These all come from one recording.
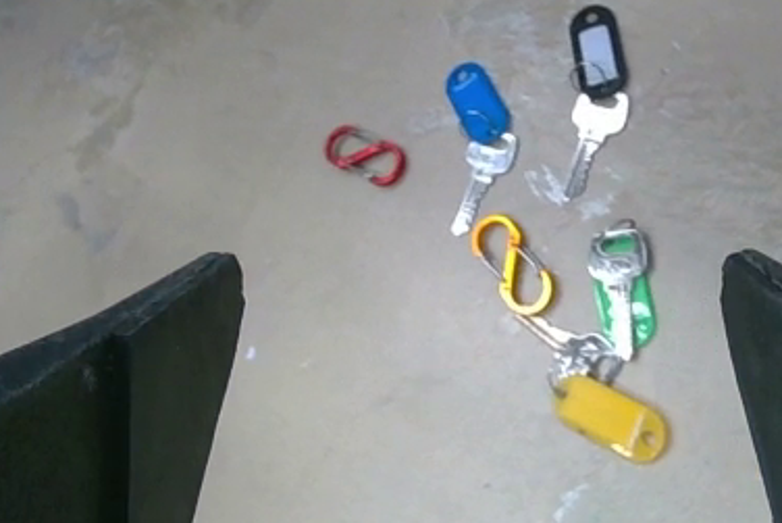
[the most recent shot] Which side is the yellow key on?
right
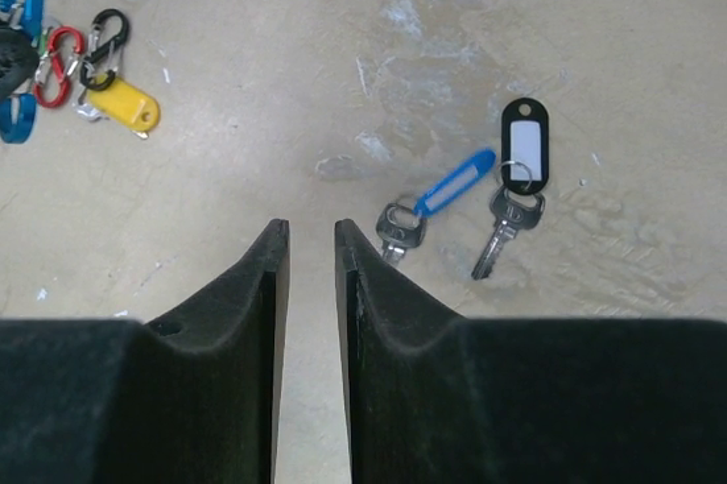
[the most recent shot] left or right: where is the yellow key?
left
